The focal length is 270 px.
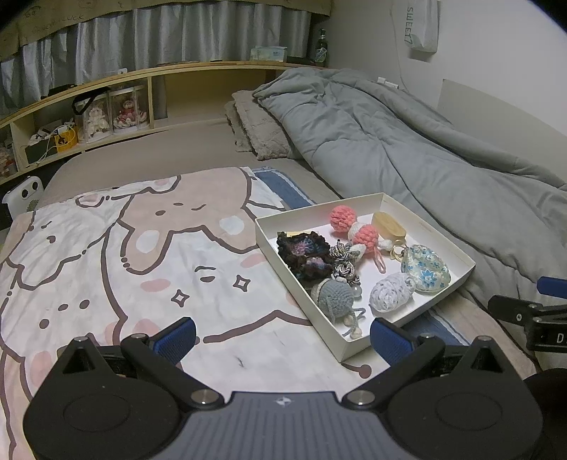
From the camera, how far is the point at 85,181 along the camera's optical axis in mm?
635

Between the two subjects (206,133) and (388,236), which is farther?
(206,133)

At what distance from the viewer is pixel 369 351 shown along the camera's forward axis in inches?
12.23

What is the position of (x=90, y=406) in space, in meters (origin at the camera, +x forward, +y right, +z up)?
(0.045, -0.048, -0.037)

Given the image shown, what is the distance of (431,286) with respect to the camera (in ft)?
1.243

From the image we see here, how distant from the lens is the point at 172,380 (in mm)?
66

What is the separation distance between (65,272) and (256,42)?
1.431 metres

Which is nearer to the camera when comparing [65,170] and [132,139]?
[65,170]

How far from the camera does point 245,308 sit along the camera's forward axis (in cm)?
36.2

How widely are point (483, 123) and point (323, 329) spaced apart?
94.9 centimetres

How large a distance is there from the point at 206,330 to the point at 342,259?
0.218m

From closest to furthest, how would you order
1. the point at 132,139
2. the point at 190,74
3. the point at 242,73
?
the point at 132,139
the point at 190,74
the point at 242,73

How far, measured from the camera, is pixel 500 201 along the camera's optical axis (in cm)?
41.7

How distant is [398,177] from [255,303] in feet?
1.442

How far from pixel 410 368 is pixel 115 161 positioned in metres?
0.994

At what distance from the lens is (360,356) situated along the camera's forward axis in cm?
30.5

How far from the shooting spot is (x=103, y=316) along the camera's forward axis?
311 millimetres

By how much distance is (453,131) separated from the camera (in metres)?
0.622

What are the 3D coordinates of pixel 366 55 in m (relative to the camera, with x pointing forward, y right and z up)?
(1.010, 0.426, 1.043)

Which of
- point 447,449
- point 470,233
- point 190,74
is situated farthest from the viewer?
point 190,74

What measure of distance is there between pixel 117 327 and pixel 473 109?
3.898ft

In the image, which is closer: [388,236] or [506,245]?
[506,245]

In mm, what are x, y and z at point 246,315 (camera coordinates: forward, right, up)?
(353, -50, -77)
